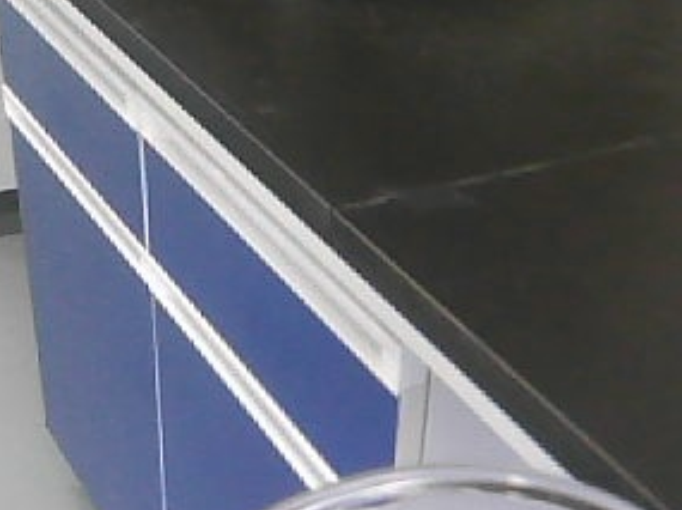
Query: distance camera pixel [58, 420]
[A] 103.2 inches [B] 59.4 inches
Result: [B] 59.4 inches
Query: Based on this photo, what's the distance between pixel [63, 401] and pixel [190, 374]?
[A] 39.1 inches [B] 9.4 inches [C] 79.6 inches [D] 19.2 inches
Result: [D] 19.2 inches
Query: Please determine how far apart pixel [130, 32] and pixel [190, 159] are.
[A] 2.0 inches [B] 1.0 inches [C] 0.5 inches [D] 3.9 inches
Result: [D] 3.9 inches
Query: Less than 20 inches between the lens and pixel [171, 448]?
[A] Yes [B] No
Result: [B] No
